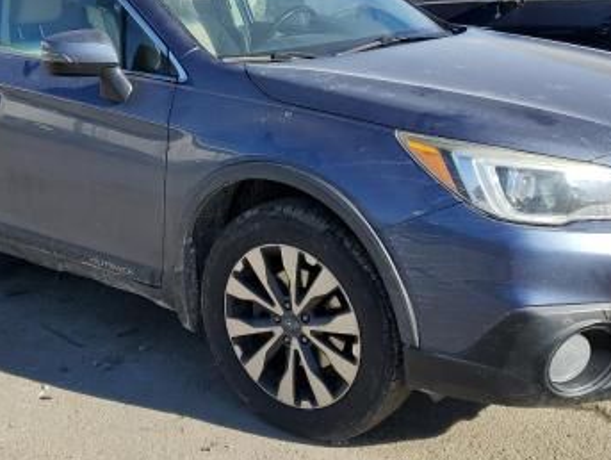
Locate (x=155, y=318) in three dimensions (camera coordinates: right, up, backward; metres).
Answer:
(-0.67, -0.39, -3.99)

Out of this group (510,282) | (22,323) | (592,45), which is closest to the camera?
(510,282)

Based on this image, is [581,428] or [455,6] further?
[455,6]

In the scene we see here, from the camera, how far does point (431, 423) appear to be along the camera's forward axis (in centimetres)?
307

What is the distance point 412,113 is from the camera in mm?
2636

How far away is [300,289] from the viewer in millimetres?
2825

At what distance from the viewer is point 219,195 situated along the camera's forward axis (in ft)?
9.73

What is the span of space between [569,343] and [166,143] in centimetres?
145

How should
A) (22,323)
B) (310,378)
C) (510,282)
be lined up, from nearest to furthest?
(510,282)
(310,378)
(22,323)

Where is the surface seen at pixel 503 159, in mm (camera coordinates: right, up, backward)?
(550, 197, -2499)

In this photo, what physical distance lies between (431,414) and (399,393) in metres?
0.40

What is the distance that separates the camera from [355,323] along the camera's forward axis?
2.71 metres

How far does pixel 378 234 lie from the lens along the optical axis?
259cm

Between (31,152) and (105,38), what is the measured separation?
66cm

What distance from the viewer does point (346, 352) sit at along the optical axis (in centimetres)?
279

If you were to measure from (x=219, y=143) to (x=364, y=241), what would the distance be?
0.62 meters

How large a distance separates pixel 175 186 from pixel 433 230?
977 mm

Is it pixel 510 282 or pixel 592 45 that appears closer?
pixel 510 282

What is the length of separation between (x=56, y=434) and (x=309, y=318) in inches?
39.3

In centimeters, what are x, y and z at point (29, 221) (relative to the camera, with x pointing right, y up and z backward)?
(-114, 3, -362)

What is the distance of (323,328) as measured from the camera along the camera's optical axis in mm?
2802

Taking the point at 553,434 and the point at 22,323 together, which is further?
the point at 22,323

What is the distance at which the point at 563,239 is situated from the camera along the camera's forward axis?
96.3 inches
